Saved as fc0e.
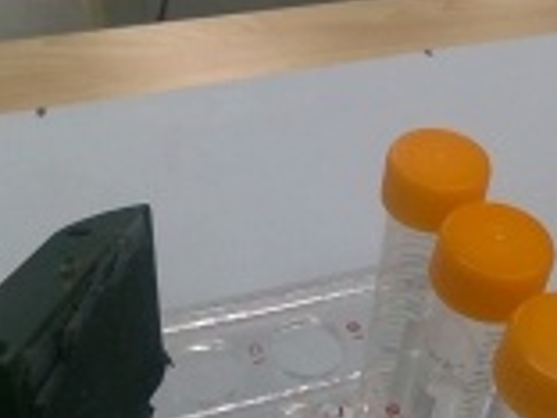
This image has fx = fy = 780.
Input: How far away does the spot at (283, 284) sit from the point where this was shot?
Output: Around 28.9 cm
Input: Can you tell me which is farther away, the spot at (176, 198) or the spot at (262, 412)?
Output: The spot at (176, 198)
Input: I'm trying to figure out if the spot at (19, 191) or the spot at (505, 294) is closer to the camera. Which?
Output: The spot at (505, 294)
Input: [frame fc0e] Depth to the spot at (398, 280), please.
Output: Around 16.1 cm
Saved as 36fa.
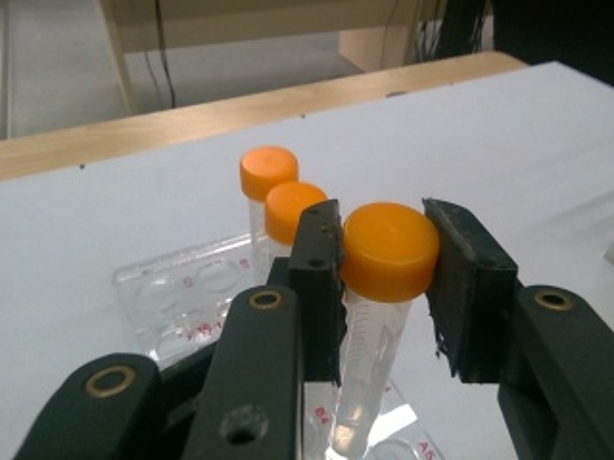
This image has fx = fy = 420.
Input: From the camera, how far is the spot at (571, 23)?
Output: Around 109.4 cm
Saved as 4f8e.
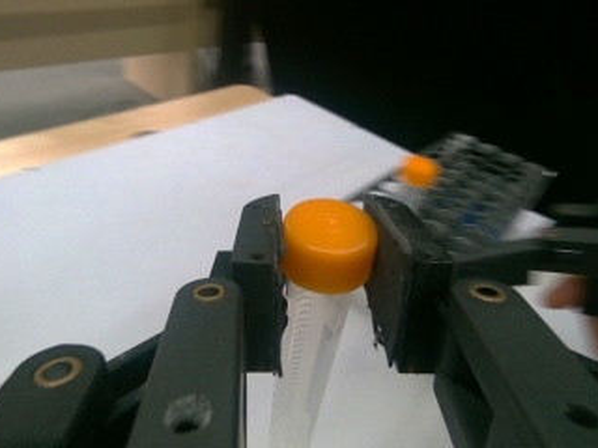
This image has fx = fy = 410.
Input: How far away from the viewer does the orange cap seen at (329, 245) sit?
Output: Around 9.1 cm
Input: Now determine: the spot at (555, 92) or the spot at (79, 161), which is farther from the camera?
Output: The spot at (555, 92)
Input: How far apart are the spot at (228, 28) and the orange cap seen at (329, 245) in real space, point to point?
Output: Around 153.4 cm
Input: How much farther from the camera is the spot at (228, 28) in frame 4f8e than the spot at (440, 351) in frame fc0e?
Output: 128.7 cm
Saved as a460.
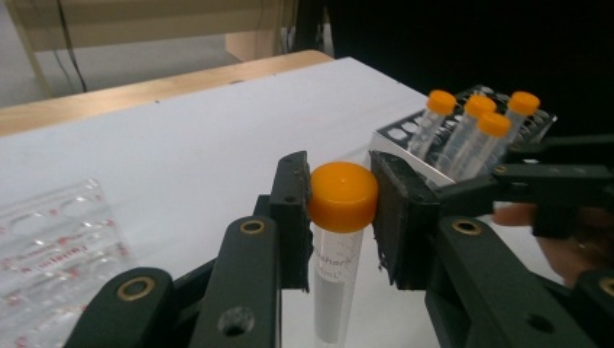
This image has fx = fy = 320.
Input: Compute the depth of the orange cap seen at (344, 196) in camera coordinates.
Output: Around 9.1 cm
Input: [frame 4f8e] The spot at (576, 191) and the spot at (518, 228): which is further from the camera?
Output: The spot at (576, 191)
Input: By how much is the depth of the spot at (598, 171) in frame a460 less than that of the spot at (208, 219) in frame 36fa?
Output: 15.8 cm
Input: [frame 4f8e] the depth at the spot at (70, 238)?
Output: Around 32.1 cm
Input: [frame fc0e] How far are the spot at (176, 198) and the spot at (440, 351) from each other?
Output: Around 19.5 cm
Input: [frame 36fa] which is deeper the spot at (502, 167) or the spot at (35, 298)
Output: The spot at (502, 167)
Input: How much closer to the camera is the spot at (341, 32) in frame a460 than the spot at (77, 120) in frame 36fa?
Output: 27.3 cm
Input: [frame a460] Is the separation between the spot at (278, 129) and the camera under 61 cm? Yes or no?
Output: Yes
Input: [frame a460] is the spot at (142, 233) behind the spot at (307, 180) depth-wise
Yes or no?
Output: Yes
